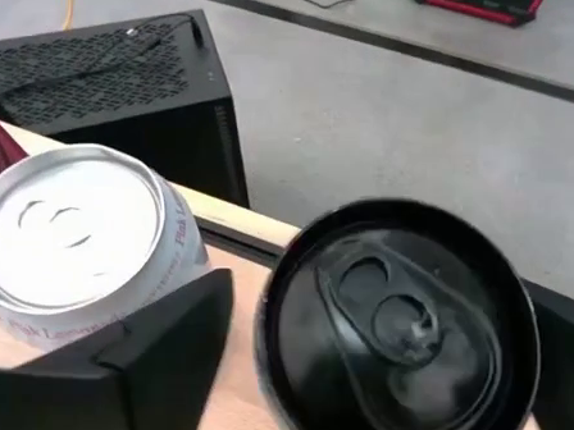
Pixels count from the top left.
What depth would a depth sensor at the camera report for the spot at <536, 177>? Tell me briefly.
It's roughly 1.31 m from the lens.
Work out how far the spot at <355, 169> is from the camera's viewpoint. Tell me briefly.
Looks like 1.34 m.
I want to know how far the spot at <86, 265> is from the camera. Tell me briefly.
The spot at <86, 265> sits about 0.12 m away.
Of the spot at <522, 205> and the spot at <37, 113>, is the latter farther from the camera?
No.
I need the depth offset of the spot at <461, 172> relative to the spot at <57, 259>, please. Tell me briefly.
The spot at <461, 172> is 1.20 m farther back.
